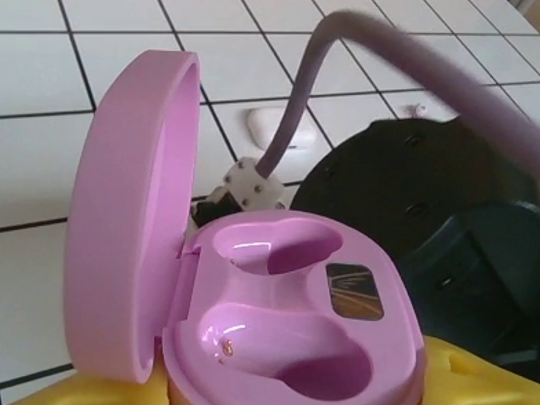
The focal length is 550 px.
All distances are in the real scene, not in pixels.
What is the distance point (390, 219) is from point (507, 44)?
0.729 m

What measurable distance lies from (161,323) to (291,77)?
488 millimetres

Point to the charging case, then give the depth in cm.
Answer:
[287,353], 8.6 cm

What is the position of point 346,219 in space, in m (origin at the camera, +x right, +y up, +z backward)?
(0.021, -0.005, -0.151)

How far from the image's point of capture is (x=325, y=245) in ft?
0.364

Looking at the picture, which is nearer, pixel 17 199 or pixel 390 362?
pixel 390 362

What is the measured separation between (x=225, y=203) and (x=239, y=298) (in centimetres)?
15.7

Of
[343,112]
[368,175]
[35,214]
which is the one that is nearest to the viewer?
[368,175]

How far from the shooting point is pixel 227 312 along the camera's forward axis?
8.7cm

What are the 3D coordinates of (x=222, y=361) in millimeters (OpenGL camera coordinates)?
(-7, -24, -84)

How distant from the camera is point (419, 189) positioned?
14.1cm

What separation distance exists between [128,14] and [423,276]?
18.72 inches

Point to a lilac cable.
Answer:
(500, 105)

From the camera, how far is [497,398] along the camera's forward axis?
71mm

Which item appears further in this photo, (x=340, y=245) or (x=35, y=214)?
(x=35, y=214)

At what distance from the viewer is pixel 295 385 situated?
3.38 inches

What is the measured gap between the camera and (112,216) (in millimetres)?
61

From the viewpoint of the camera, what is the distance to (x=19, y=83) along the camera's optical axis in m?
0.431

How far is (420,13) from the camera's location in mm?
731
